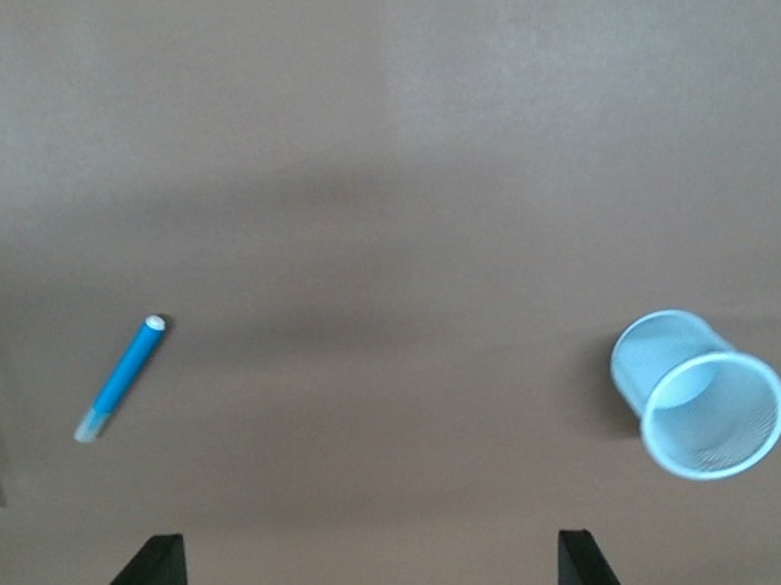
Operator: Relative to the blue cup, is a leftward gripper move in the camera view a move toward or away from it?
Robot: away from
Operator: Answer true or false: in the wrist camera view, the gripper is to the right of the blue cup.
Robot: false
